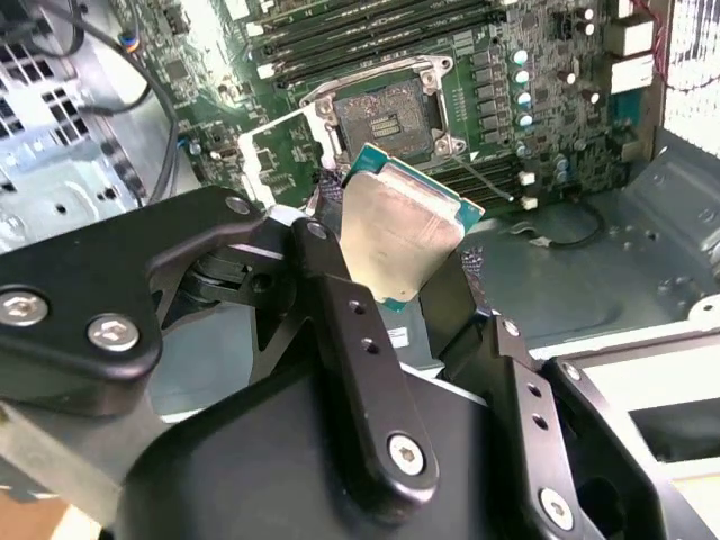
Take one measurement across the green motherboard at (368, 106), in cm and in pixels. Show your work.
Actual size ≈ 30.5 cm
Edges: (176, 106), (638, 106)
Apparent size = 638 − 176 = 462 px
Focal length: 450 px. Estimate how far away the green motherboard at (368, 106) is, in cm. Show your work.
Distance from the camera = focal length × actual size / apparent size = 450 × 30.5 / 462 = 29.7 cm
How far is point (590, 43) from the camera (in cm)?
27.3
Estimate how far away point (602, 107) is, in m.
0.29
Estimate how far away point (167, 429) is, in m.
0.06
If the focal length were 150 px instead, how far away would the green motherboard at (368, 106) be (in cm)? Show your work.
Distance from the camera = focal length × actual size / apparent size = 150 × 30.5 / 462 = 9.9 cm
